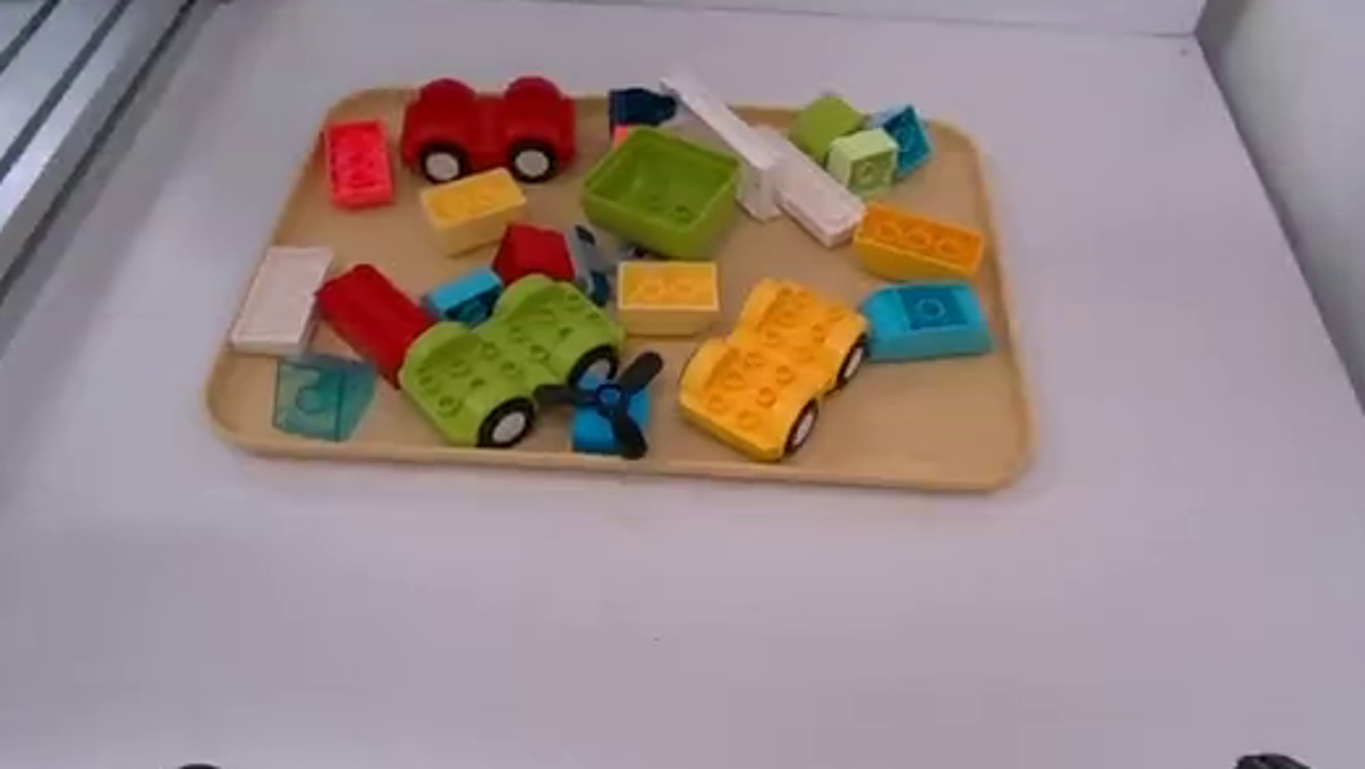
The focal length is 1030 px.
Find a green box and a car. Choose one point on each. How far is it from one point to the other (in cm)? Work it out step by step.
Green box: pixel (660, 189), depth: about 54.0 cm
Car: pixel (461, 132), depth: about 55.7 cm
Difference in the image plane: about 11.5 cm
Depth difference = 55.7 - 54.0 = 1.7 cm
Total distance = sqrt(difference in the image plane^2 + depth difference^2) = sqrt(11.5^2 + 1.7^2) = 11.6 cm
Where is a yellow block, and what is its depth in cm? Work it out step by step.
Pixel: (903, 247)
Edges: (857, 234), (978, 266)
Apparent span = sqrt((978 - 857)^2 + (266 - 234)^2) = 125 px
Real span: about 6.5 cm
Depth = focal length * real span / apparent span = 1030 * 6.5 / 125 = 53.6 cm
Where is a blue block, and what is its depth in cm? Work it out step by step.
Pixel: (916, 320)
Edges: (868, 326), (985, 314)
Apparent span = sqrt((985 - 868)^2 + (326 - 314)^2) = 118 px
Real span: about 5.9 cm
Depth = focal length * real span / apparent span = 1030 * 5.9 / 118 = 51.5 cm
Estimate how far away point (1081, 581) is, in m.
0.442
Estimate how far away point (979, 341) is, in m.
0.506
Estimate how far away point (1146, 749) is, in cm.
39.8
